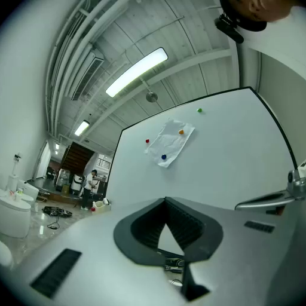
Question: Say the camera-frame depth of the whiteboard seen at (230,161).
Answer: 33.2 cm

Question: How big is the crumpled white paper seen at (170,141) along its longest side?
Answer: 30.5 cm

